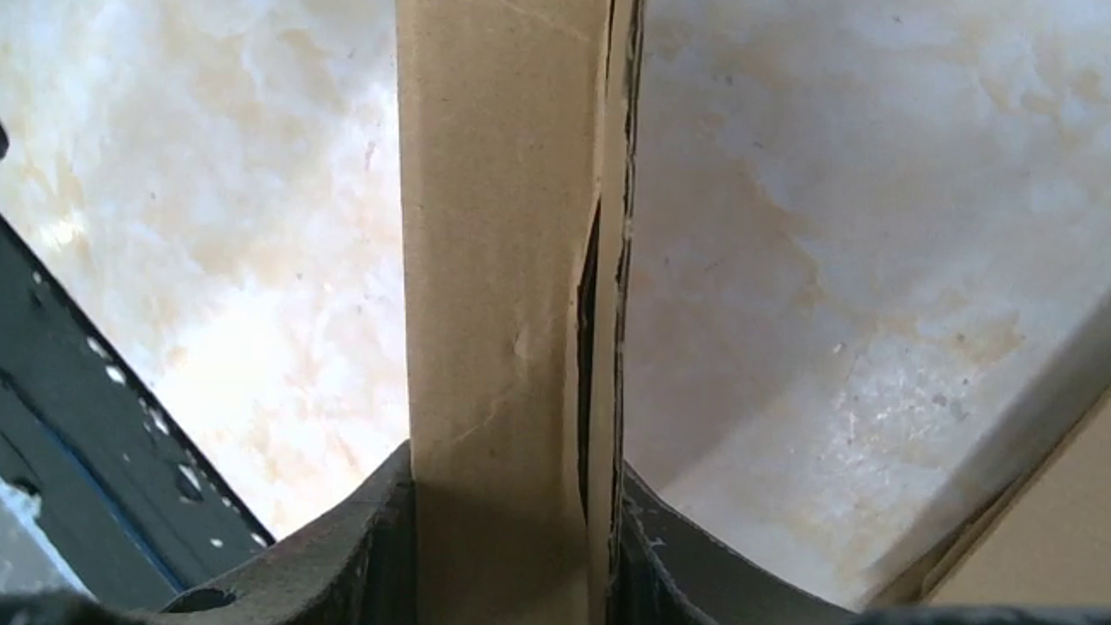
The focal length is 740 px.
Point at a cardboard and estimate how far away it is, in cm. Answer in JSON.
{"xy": [519, 29], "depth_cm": 9.7}
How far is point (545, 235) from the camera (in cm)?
10.4
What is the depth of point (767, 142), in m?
0.23
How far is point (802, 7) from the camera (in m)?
0.22
